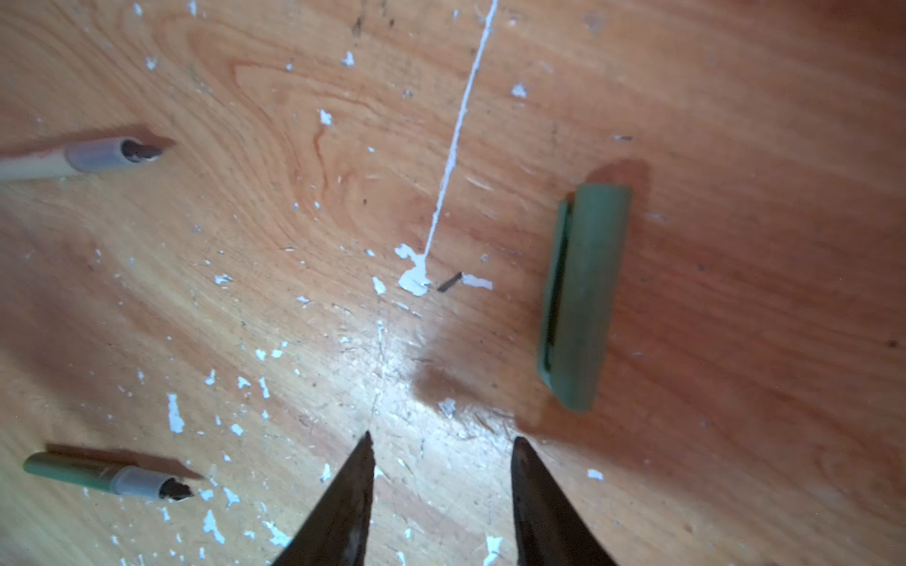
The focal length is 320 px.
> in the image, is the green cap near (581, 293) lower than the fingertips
No.
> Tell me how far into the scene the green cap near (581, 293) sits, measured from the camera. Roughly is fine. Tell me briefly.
I'd estimate 8 centimeters.
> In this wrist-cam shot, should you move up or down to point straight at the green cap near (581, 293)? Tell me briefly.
Direction: up.
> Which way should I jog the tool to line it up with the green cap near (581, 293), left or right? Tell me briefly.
The answer is right.
